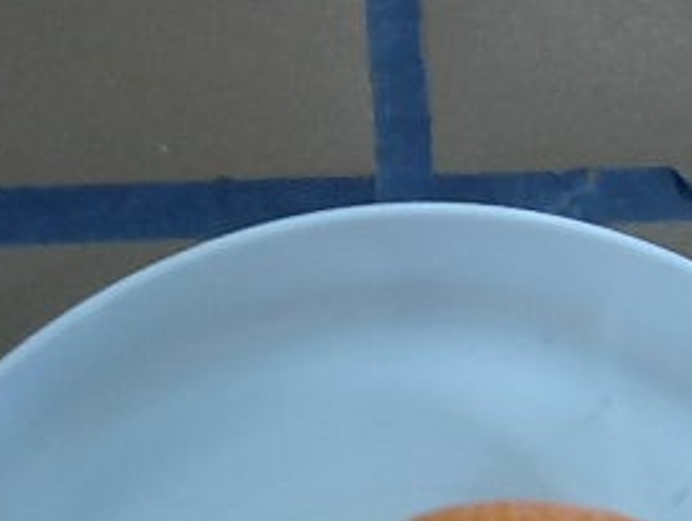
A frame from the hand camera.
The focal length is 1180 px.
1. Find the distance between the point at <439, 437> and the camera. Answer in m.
about 0.186 meters
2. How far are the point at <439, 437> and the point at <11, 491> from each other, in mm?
about 64 millimeters
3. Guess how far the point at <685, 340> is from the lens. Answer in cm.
about 18.2 centimeters
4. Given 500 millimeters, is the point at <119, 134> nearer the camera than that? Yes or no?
yes
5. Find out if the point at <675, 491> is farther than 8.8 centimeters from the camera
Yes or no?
yes
